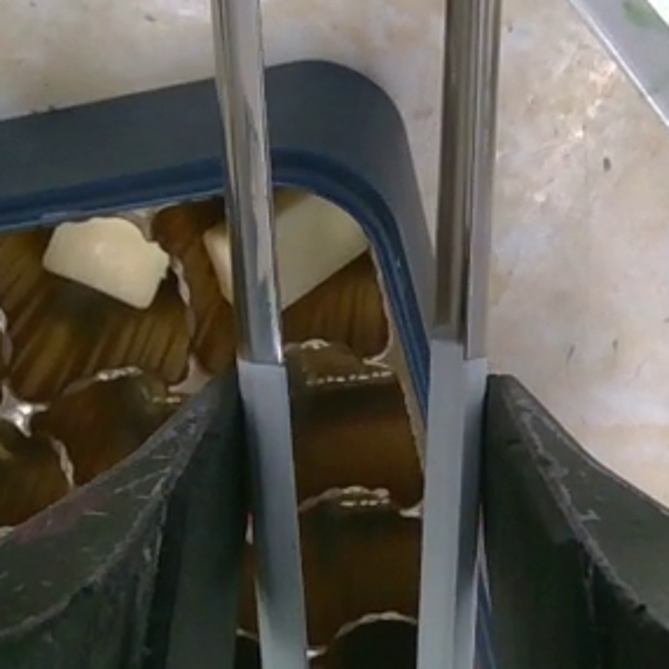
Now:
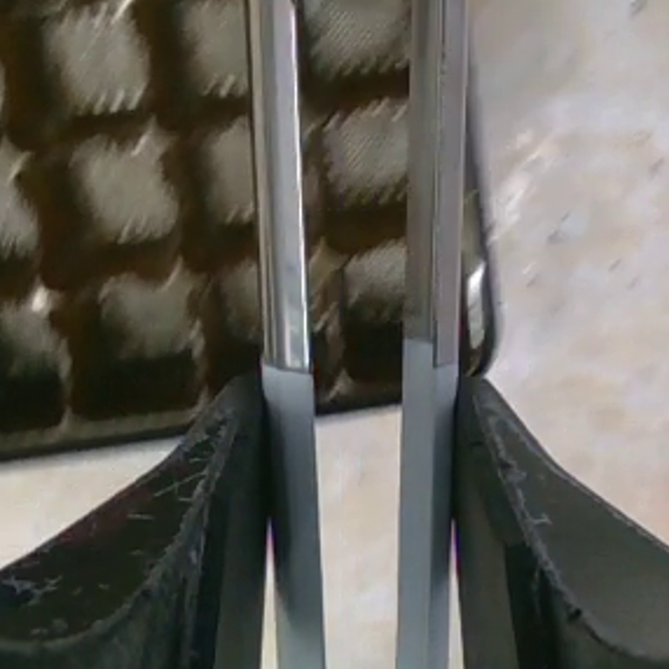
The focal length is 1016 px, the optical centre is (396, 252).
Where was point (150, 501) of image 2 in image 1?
on the gripper
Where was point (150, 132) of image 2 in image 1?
hidden
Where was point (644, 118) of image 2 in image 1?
out of view
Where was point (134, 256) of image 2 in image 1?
hidden
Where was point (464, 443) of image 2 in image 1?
on the gripper
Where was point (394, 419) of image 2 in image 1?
out of view
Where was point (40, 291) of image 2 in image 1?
out of view
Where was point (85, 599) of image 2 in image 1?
on the gripper
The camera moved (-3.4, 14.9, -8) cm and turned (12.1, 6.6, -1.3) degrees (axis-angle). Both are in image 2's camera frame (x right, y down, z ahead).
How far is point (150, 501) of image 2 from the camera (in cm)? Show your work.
Same point in image 1: it moves with the camera, so can't triangulate
Depth ≈ 9.4 cm
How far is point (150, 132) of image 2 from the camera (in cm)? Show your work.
Same point in image 1: hidden, so can't triangulate
Depth ≈ 30.5 cm
